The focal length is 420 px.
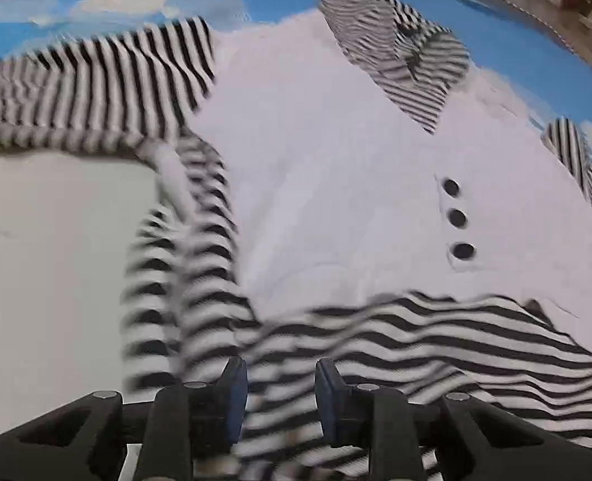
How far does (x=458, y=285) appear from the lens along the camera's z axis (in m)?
0.29

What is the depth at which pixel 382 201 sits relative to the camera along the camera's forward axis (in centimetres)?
33.1

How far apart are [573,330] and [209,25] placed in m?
0.50

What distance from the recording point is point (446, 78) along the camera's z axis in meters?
0.52

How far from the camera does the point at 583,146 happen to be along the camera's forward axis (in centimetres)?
49.6

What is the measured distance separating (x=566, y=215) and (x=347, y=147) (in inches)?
11.11

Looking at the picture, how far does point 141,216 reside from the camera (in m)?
0.26

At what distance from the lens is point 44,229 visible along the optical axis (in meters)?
0.24

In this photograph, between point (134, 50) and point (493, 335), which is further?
point (134, 50)

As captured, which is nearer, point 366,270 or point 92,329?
point 92,329

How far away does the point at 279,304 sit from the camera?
0.807 ft

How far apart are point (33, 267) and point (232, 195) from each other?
5.81 inches

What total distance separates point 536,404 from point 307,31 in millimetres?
485

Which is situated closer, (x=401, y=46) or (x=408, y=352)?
(x=408, y=352)

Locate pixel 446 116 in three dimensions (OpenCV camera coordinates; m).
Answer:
(0.182, -0.151, 0.460)

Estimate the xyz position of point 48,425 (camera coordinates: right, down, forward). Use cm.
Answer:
(-5.3, 3.9, 7.1)

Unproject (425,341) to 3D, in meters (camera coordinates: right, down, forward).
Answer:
(0.084, 0.064, 0.252)

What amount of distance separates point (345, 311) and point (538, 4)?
5.318 feet

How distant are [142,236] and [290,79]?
248mm

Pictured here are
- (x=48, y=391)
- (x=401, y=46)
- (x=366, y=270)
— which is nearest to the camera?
(x=48, y=391)

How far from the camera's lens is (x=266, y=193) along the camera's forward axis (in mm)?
306

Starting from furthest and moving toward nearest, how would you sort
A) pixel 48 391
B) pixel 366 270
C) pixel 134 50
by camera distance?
pixel 134 50 > pixel 366 270 > pixel 48 391

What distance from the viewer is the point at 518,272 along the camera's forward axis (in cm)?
32.1
